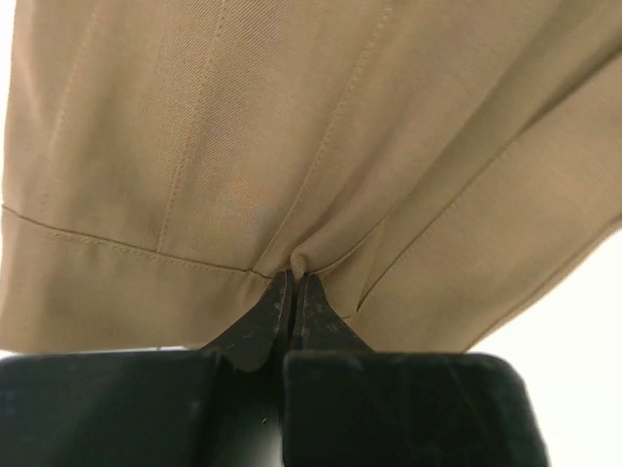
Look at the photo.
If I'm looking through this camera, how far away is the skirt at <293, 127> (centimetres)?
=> 12.0 centimetres
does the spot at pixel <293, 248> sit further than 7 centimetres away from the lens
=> yep
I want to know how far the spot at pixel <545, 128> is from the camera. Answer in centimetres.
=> 12.8 centimetres
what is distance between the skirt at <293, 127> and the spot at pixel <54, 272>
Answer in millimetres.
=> 100 millimetres
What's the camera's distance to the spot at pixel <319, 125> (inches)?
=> 4.8 inches
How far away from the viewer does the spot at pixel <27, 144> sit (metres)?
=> 0.123 metres
